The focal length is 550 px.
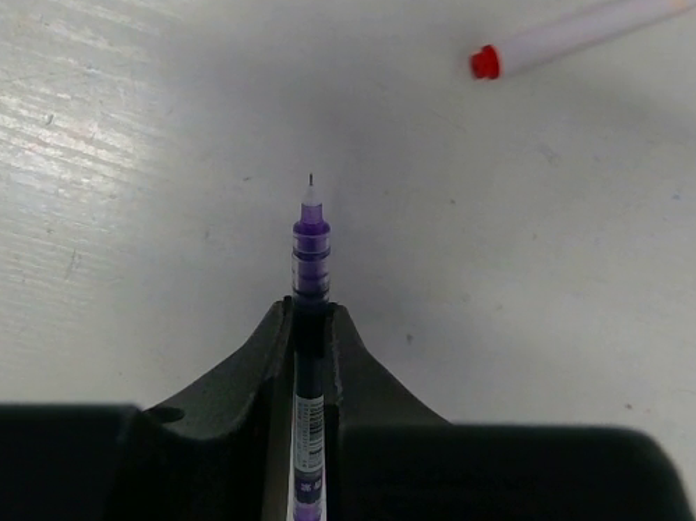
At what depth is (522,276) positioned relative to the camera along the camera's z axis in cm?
19.2

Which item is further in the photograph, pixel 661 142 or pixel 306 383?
pixel 661 142

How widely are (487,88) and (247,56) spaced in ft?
0.231

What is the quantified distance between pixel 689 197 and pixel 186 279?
0.175m

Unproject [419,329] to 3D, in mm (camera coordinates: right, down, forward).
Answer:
(25, 24, 192)

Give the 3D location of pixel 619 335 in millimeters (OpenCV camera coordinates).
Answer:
(105, 29, 213)

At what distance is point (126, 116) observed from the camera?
0.472 ft

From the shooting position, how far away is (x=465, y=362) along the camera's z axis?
20.3 centimetres

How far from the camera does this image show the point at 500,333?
200 mm

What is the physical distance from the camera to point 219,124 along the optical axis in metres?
0.150

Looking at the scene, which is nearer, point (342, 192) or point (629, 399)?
point (342, 192)

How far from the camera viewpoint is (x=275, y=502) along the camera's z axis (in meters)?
0.105

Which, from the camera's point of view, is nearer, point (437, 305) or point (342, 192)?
point (342, 192)

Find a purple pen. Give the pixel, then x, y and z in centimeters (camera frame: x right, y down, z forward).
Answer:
[311, 238], at (-0.9, -0.5, 13.2)

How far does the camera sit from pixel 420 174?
0.553 ft

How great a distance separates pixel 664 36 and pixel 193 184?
150mm

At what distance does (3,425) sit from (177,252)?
0.133m

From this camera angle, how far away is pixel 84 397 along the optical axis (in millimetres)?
176
